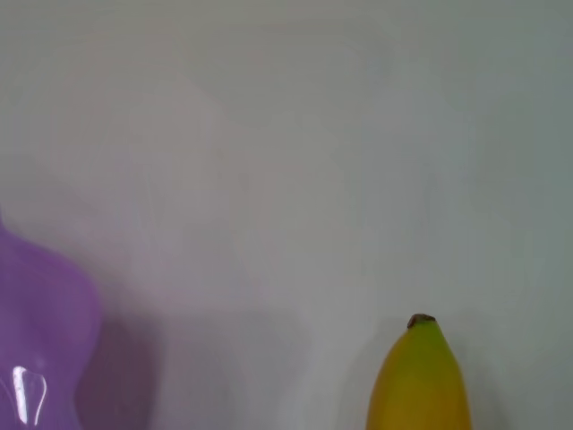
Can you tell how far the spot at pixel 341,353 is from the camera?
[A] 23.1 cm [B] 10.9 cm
[A] 23.1 cm
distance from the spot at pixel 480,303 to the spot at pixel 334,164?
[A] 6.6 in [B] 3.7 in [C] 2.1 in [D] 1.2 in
[B] 3.7 in
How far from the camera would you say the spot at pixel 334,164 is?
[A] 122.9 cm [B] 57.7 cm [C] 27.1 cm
[C] 27.1 cm
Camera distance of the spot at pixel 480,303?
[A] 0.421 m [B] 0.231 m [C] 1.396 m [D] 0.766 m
[B] 0.231 m
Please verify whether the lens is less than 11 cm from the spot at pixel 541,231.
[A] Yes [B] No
[B] No
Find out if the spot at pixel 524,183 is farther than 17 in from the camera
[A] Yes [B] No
[B] No
